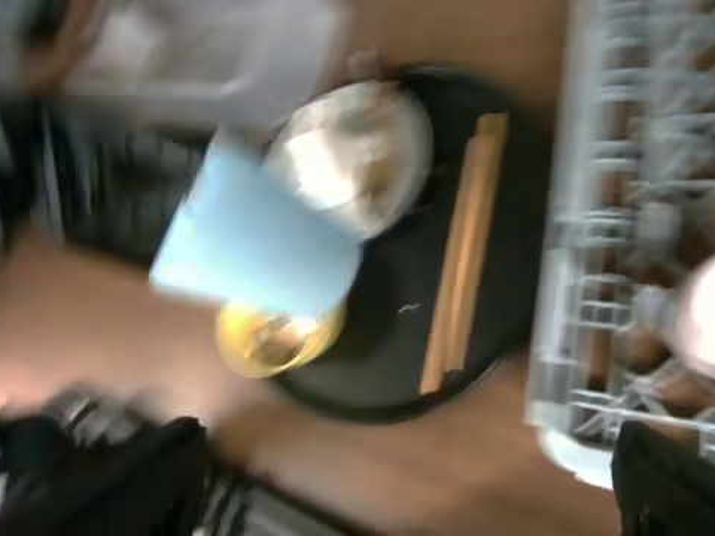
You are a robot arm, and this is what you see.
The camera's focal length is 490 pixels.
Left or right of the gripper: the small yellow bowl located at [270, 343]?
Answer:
left
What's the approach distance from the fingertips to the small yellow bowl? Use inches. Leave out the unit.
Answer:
13.0
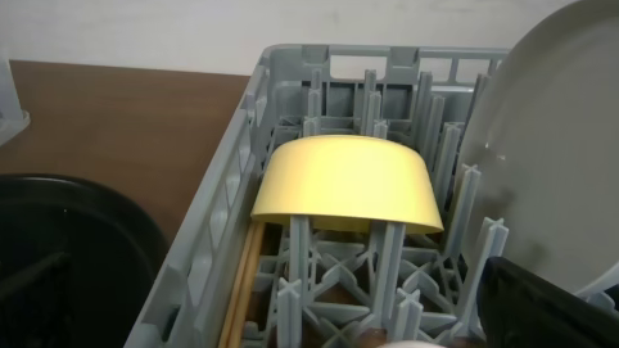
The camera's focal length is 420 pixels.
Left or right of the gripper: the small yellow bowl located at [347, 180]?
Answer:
right
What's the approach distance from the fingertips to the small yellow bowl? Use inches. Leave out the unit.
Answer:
4.8
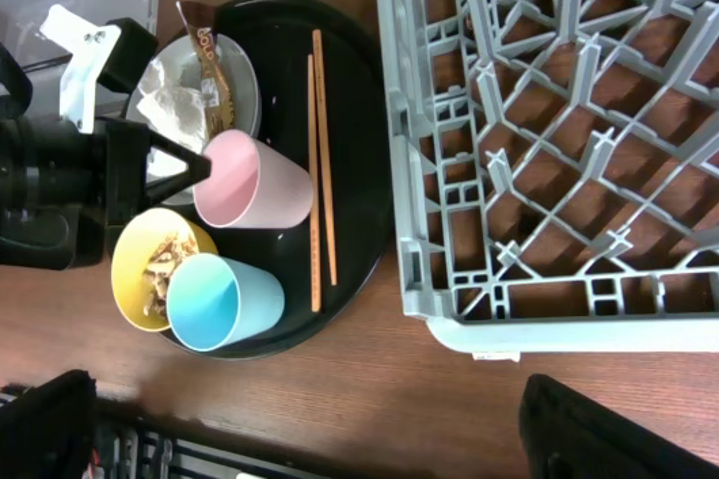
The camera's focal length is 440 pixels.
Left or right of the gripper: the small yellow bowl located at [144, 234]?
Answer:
left
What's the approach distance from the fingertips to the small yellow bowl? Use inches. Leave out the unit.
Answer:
13.6
